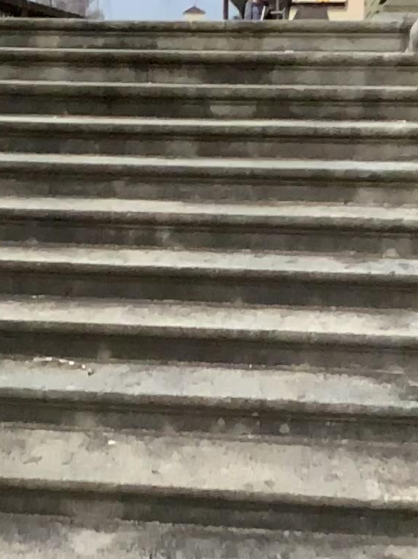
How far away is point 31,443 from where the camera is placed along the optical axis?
339cm

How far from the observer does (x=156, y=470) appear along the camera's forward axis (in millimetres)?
3283

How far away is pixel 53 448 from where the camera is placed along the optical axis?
3.37 meters

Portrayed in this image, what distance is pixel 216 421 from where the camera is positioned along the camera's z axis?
11.5 ft

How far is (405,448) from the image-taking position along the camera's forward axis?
334 centimetres
